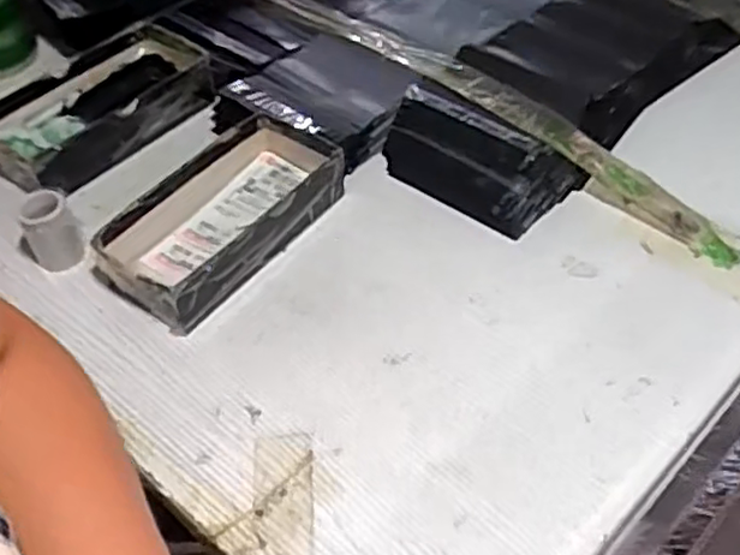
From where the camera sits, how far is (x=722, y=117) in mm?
793

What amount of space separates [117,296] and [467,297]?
296 mm

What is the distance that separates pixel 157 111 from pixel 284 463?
38.5 centimetres

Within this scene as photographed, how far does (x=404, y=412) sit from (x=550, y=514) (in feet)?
0.415

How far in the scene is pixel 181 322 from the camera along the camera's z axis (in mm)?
624

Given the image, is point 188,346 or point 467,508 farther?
point 188,346

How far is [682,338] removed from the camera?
605 mm

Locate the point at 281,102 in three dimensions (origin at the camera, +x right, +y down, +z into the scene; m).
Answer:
(-0.089, -0.176, 0.779)

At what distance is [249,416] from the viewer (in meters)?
0.580

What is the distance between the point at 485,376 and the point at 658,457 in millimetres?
135

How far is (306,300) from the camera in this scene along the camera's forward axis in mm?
653

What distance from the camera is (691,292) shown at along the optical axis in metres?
0.642

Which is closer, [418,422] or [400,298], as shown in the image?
[418,422]

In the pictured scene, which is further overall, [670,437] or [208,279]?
[208,279]

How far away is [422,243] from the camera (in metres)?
0.697

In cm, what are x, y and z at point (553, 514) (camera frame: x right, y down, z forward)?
(12.5, 16.1, 52.5)

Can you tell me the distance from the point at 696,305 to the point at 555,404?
0.155 metres

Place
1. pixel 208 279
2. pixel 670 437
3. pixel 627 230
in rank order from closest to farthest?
pixel 670 437 → pixel 208 279 → pixel 627 230

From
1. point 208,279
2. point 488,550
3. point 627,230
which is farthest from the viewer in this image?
point 627,230

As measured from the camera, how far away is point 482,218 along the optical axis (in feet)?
2.330

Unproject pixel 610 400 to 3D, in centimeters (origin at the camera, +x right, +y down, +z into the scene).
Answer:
(18.2, 9.3, 58.4)

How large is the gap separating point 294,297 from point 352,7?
46.2 centimetres

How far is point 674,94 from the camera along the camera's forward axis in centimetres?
82.9
